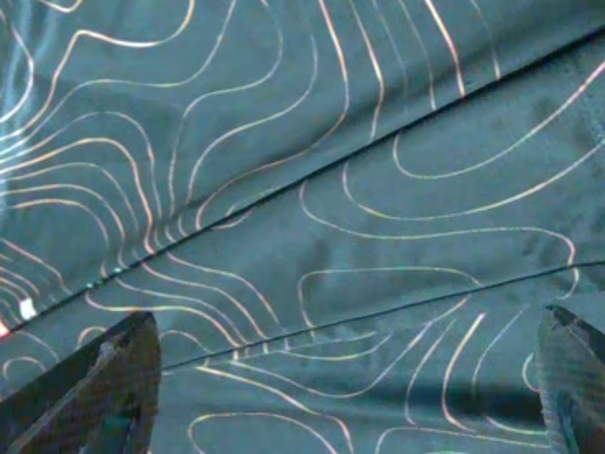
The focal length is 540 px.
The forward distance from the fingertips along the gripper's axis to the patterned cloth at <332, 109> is 12 cm.
